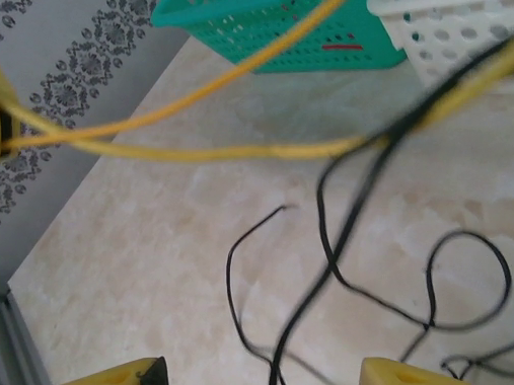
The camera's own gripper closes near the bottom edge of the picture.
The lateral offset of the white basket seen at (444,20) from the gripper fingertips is 9.8 centimetres to the right.
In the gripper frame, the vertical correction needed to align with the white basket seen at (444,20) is 8.0 centimetres up.
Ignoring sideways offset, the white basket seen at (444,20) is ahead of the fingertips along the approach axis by 16.7 centimetres.
